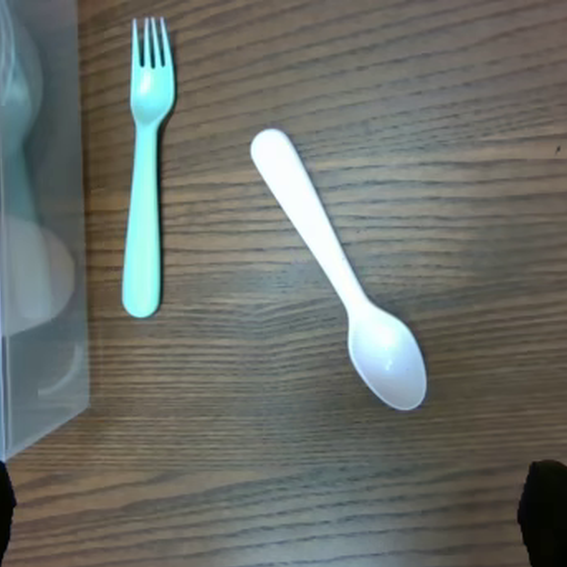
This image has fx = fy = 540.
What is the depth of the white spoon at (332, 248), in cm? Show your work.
Physical size ≈ 15.9 cm
Endpoints: (273, 130), (413, 409)
Size in the image = √((413 − 273)² + (409 − 130)²) = 312 px
Distance = focal length × physical size ÷ size in the image = 540 × 15.9 ÷ 312 = 27.5 cm
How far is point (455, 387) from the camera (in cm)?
27.1
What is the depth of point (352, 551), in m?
0.28
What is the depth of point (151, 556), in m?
0.31
